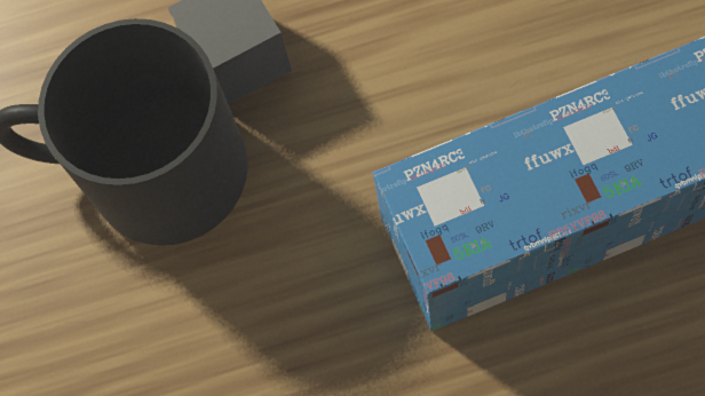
Input: How far is the mug @ (137, 127) from me, looking through this camera? (in cm) A rough figure will do.
Output: Roughly 66 cm
Input: How far is the cube @ (234, 34) from me, looking through this camera? (in cm) A rough figure will do.
Output: Roughly 63 cm
Input: How far is the spot at (560, 49) from me, looking through this camera? (in cm) A rough figure will do.
Output: Roughly 66 cm
Input: How far is the box @ (594, 172) from me, looking through this camera? (in cm) A rough figure will do.
Output: Roughly 56 cm
